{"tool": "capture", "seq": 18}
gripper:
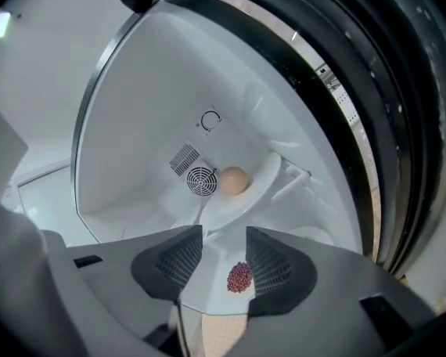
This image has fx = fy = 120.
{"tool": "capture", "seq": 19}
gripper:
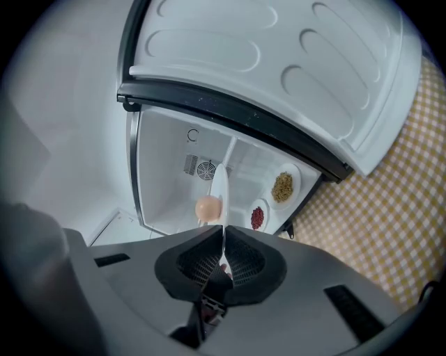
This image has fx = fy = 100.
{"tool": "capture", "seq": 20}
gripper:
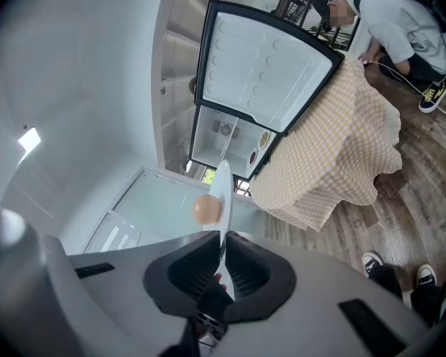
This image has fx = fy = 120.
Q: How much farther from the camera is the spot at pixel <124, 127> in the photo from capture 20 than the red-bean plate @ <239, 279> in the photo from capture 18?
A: 57.2 inches
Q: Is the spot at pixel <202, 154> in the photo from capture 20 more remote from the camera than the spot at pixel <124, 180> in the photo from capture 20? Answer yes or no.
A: No
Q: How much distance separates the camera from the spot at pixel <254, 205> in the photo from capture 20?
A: 82.9 inches
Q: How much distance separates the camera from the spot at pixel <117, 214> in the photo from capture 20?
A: 56.0 inches
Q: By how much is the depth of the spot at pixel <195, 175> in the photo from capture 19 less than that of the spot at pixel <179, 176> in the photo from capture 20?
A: 66.2 inches
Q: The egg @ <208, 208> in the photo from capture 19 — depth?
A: 5.9 inches
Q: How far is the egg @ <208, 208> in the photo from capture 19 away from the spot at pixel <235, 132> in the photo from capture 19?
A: 5.3 inches
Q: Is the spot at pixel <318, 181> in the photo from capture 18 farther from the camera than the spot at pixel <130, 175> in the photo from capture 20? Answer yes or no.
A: No
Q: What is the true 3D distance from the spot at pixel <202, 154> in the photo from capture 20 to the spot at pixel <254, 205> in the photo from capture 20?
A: 62.3 inches
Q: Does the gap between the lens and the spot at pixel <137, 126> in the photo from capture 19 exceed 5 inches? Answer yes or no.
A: Yes
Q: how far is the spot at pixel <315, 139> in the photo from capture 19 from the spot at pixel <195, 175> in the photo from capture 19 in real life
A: 16.6 inches
